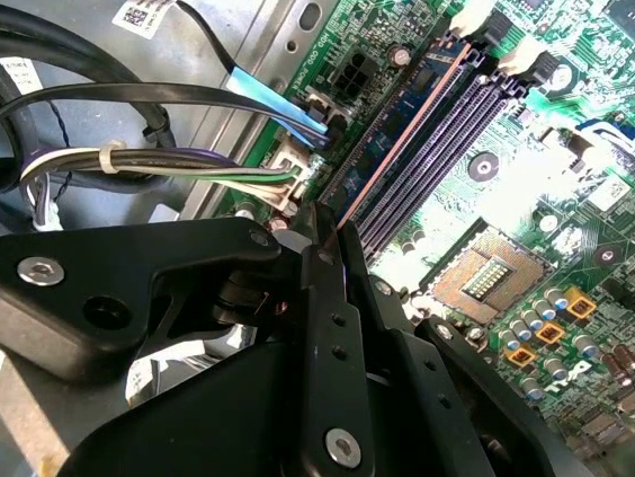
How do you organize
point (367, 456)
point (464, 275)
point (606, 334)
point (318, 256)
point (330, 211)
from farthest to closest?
point (606, 334) → point (464, 275) → point (330, 211) → point (318, 256) → point (367, 456)

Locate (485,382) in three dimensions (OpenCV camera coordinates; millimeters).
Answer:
(38, 33, 100)

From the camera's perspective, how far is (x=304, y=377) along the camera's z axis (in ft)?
0.241

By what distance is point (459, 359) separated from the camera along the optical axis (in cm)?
10.6

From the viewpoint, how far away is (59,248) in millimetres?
74

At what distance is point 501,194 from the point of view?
0.183 metres

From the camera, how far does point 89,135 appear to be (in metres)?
0.183

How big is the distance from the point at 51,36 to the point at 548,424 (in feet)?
0.963

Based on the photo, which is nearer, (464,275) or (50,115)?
(50,115)

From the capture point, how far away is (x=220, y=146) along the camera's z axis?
18.0 cm

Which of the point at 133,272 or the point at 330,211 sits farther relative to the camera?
the point at 330,211

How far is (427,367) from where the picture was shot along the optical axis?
9.2 centimetres

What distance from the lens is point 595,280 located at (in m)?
0.205

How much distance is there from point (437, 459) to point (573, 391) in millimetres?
218

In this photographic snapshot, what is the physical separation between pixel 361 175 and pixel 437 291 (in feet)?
0.225

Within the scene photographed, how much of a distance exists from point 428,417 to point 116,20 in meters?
0.144

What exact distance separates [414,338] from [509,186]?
107 millimetres

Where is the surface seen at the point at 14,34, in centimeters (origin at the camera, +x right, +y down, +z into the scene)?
(-7.9, -5.3, 11.4)

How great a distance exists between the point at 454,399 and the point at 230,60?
0.419ft

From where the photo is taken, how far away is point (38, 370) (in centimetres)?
6.5

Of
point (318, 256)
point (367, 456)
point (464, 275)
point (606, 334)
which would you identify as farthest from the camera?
point (606, 334)

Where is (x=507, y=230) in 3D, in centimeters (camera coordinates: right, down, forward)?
(8.1, -0.3, 19.1)

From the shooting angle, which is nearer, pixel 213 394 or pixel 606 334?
pixel 213 394
